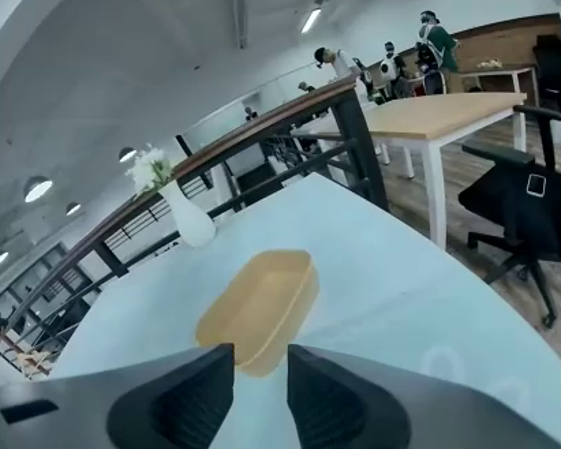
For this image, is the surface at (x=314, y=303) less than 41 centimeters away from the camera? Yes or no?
yes
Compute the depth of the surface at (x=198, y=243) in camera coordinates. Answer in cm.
~57.8 centimeters
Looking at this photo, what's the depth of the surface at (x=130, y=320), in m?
~0.401 meters
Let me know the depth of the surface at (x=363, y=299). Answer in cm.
~23.1 centimeters
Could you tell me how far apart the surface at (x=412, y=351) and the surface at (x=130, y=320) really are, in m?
~0.565 meters
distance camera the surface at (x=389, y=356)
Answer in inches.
~6.4 inches
